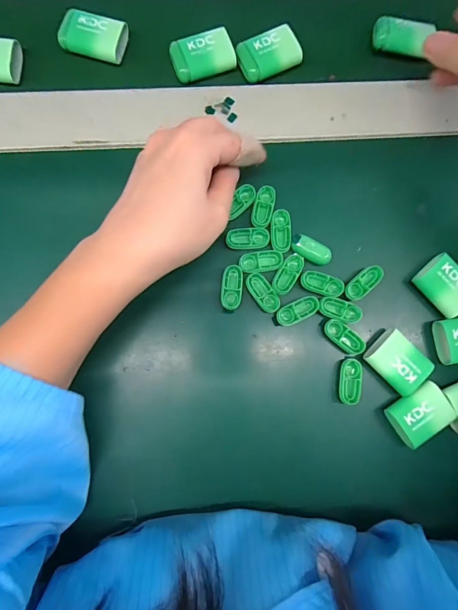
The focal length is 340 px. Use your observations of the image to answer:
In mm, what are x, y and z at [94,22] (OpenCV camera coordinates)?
(-111, -231, 287)

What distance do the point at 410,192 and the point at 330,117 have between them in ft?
0.30

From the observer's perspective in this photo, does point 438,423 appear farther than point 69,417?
Yes

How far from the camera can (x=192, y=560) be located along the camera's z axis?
197 millimetres

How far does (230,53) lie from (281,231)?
158 millimetres

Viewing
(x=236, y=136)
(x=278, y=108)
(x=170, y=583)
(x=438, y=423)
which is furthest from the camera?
(x=278, y=108)

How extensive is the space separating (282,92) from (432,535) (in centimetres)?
37.1

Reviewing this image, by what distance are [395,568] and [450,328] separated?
0.17 metres

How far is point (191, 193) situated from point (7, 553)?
0.21m

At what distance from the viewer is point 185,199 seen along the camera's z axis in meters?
0.20

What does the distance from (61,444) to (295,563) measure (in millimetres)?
155

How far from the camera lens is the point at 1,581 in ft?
0.53

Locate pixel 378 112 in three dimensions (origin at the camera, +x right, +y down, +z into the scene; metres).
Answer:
(0.129, -0.166, 0.302)

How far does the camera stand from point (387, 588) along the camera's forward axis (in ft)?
0.63

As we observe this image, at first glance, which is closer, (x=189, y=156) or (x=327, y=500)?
(x=189, y=156)

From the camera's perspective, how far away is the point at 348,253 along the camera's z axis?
28.5cm

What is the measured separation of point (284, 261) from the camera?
27.2 centimetres

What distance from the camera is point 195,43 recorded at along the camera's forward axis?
0.29 meters

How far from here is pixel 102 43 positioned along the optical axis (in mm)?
287

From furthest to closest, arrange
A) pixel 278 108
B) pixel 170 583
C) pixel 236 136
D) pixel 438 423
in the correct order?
pixel 278 108, pixel 438 423, pixel 236 136, pixel 170 583

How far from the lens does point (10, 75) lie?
282 millimetres

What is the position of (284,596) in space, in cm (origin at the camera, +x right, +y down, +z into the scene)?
(3.0, 15.6, 18.0)

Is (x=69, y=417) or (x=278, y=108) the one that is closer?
(x=69, y=417)
